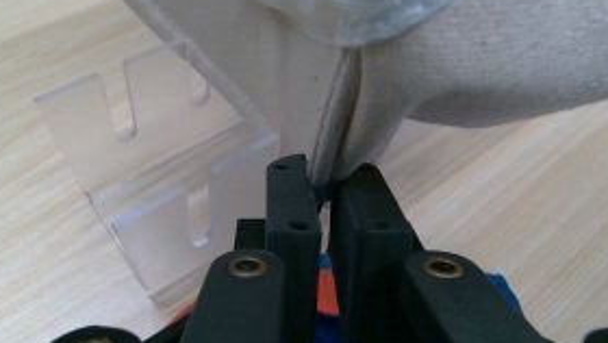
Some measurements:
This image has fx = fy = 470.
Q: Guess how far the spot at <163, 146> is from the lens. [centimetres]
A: Approximately 23.1 cm
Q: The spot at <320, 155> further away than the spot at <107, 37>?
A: Nope
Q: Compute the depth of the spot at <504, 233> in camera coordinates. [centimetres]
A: Approximately 23.5 cm
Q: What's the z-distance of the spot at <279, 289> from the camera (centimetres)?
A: Approximately 7.0 cm
